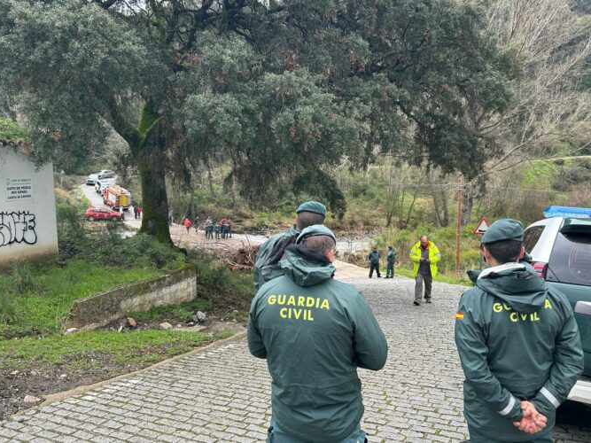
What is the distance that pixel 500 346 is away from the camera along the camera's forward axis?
2.91 meters

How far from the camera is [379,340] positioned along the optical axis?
280 cm

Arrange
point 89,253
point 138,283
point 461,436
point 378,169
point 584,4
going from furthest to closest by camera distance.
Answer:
point 584,4
point 378,169
point 89,253
point 138,283
point 461,436

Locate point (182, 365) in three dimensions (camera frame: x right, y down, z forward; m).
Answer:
(-1.43, 1.82, 6.59)

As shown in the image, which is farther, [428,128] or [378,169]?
[378,169]

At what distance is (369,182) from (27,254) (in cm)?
4261

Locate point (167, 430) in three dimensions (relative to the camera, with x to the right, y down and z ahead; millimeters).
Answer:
(-1111, 1817, 4546)

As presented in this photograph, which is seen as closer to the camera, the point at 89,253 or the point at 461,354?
the point at 461,354

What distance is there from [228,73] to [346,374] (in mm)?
8890

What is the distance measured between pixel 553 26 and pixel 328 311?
112 feet

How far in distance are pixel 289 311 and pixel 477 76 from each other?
1144 centimetres

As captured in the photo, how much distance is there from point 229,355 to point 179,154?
275 inches

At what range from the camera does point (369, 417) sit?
191 inches

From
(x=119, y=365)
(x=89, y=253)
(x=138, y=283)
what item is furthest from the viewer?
(x=89, y=253)

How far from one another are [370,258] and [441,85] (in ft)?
37.6

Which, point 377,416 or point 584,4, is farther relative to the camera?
point 584,4

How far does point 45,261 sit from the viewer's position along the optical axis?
36.3ft

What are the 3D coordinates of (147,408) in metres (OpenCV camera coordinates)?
(-1.42, 1.80, 5.02)

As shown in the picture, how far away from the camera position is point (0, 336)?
24.0ft

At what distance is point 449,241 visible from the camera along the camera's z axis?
3763 centimetres

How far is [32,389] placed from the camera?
5470 mm

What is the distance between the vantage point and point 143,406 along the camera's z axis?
16.7 ft

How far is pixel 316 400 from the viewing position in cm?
271
